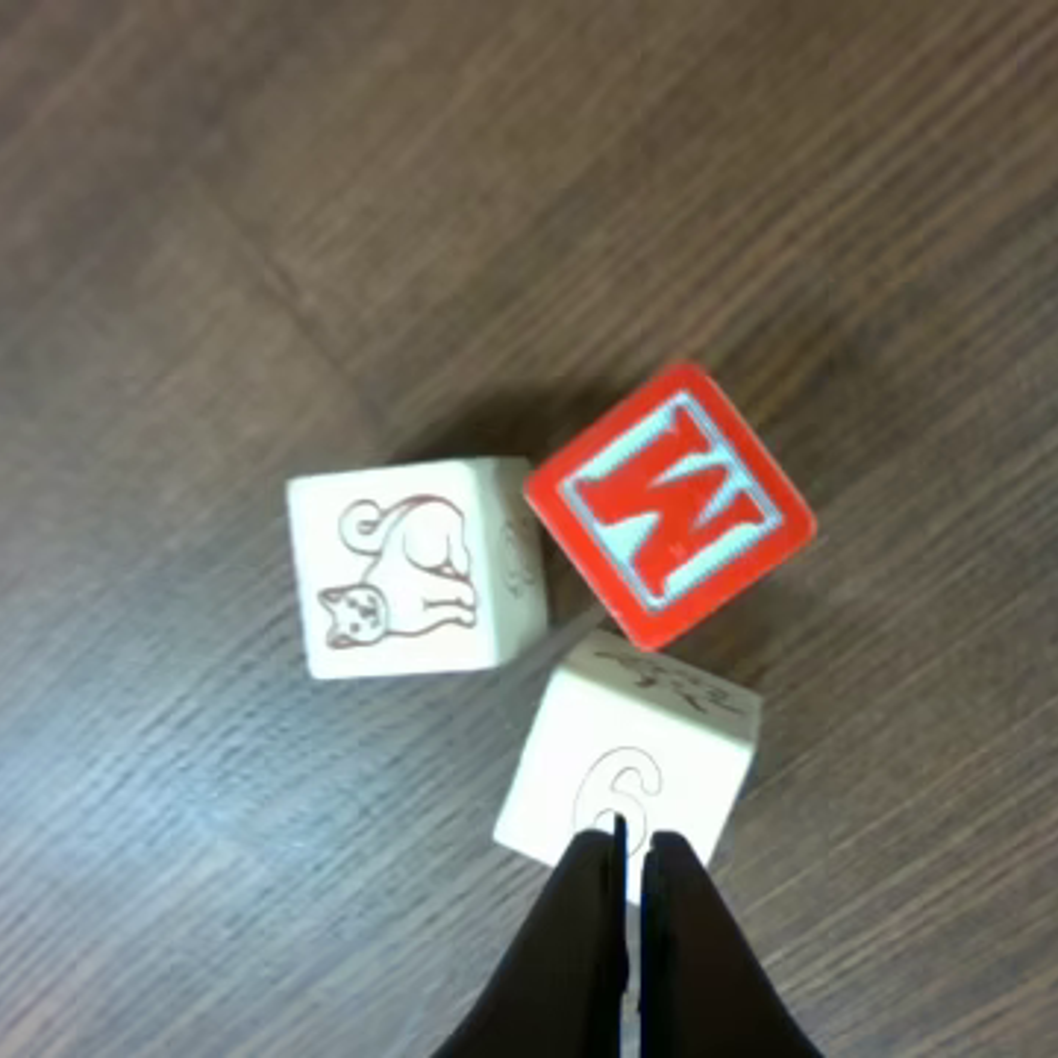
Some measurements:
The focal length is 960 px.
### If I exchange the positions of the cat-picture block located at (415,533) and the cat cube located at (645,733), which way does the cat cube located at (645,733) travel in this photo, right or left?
left

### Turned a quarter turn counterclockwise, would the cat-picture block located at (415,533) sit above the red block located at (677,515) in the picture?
no

